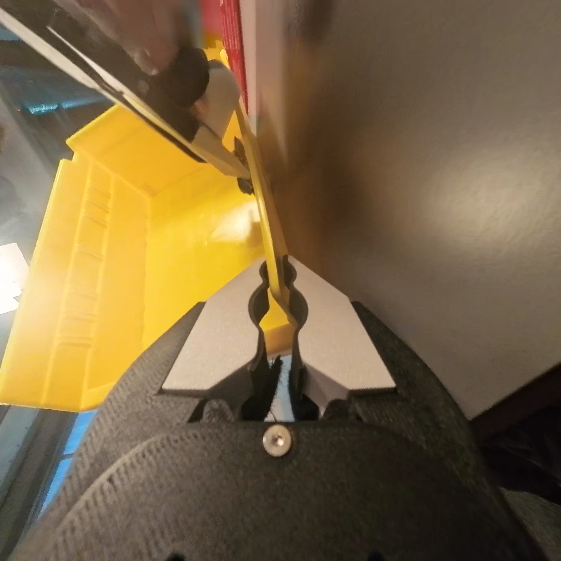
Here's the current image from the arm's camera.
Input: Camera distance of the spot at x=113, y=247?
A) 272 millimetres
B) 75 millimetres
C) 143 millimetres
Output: A)
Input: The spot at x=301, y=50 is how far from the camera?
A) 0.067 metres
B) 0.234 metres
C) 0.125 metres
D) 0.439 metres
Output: C)
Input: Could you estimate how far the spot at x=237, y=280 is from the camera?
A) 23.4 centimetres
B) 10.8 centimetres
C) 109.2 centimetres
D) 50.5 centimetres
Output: B)
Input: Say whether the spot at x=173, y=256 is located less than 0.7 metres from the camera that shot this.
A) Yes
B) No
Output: A)
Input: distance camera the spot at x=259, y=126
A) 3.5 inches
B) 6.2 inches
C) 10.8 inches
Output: C)
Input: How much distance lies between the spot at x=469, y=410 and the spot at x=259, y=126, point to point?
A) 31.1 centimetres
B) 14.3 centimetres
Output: A)
